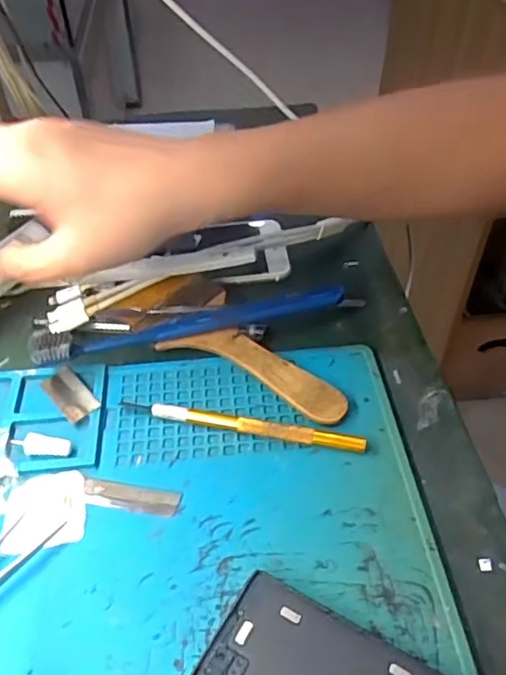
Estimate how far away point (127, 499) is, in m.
0.29
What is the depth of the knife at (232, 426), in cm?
31.5
